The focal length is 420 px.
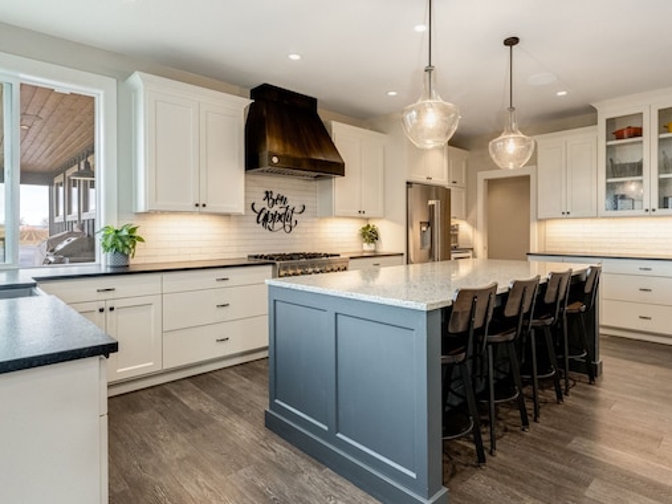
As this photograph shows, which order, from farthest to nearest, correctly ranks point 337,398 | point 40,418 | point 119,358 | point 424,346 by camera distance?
point 119,358 > point 337,398 > point 424,346 > point 40,418

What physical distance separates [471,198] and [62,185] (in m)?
5.32

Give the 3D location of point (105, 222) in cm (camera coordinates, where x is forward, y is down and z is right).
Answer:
(376, -26, -194)

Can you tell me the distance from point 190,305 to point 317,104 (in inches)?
109

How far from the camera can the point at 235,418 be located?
288 centimetres

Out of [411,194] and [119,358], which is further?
[411,194]

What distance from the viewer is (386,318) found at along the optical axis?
76.6 inches

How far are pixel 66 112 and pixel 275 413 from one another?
10.2 ft

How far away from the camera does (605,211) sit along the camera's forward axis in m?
4.81

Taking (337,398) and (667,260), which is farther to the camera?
(667,260)

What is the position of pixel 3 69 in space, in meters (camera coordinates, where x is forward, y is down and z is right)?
(3.29, -1.34, -2.43)

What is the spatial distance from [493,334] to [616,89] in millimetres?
3661

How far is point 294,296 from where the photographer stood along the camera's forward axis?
249 centimetres

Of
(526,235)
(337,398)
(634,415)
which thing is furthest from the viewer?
(526,235)

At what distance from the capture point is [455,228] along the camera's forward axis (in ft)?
21.1

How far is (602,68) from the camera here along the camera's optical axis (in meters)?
3.75

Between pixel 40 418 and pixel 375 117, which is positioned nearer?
pixel 40 418

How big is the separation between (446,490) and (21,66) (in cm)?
403

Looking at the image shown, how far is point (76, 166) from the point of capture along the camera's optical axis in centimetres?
379

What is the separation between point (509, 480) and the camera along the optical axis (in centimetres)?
203

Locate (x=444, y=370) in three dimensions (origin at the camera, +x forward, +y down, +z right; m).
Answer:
(2.21, 0.63, 0.58)

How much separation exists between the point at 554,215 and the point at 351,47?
3510 millimetres

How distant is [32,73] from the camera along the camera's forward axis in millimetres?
3390
